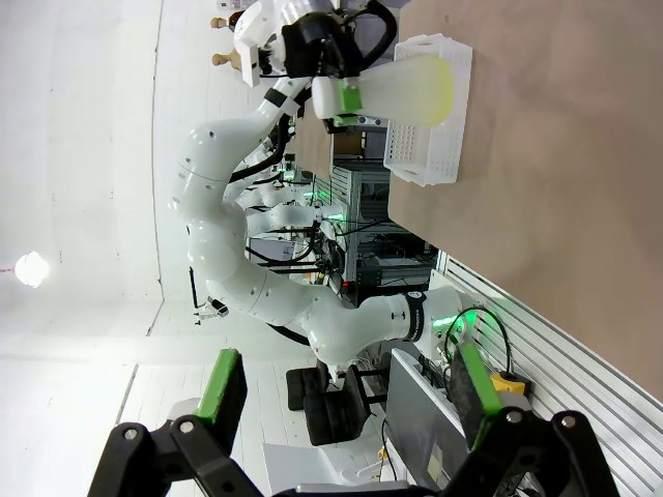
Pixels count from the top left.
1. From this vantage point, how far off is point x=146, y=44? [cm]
374.5 centimetres
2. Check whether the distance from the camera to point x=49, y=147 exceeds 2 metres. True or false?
True
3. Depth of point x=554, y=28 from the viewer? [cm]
39.4 centimetres
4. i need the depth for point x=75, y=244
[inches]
167.7 inches
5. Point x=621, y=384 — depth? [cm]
44.2 centimetres
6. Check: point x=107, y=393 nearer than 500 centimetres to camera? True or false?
True
